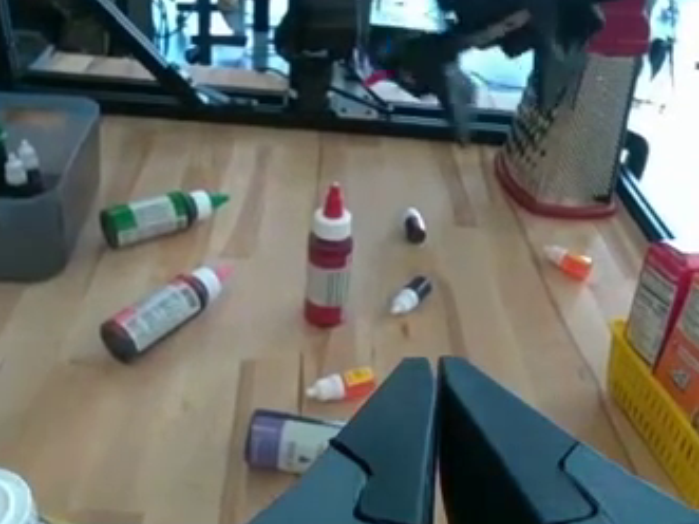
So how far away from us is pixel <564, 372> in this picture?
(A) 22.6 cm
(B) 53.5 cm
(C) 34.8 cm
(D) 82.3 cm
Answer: (B)
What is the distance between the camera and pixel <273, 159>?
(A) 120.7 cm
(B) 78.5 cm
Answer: (B)
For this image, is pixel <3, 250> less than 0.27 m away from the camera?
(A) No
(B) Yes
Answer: (A)
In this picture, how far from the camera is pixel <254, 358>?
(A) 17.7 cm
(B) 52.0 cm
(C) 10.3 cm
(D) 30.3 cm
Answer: (B)
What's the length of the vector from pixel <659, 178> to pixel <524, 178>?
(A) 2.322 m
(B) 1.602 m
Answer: (A)
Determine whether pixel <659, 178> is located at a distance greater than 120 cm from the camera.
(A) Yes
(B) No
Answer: (A)
